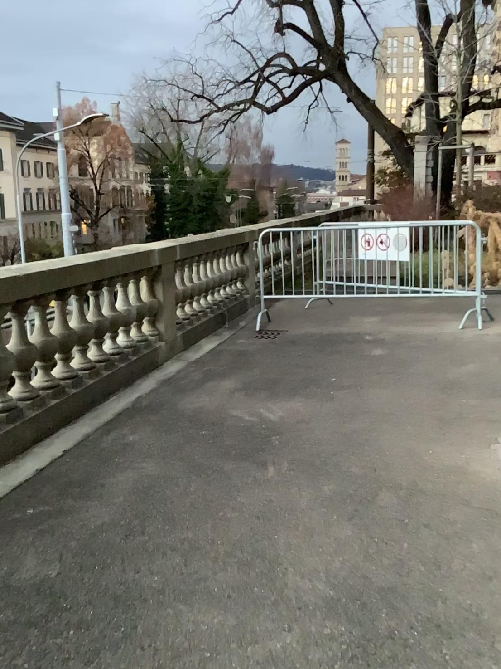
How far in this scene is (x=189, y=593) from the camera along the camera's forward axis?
8.95 ft

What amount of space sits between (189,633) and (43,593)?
0.66m

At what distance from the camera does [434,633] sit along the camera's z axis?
94.3 inches

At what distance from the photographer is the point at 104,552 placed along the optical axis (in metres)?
3.08

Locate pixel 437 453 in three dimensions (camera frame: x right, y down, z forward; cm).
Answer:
(104, 66, 400)

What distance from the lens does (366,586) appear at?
2.71 m

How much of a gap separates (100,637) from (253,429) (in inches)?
87.7

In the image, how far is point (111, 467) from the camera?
406 cm

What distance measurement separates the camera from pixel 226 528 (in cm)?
325

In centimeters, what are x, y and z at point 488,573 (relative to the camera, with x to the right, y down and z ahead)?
(90, 90, 274)

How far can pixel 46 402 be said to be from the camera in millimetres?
4759

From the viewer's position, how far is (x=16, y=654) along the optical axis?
2426 millimetres

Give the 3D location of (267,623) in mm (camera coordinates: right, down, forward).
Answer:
(59, 993, 2507)

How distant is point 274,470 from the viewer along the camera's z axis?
12.8 feet
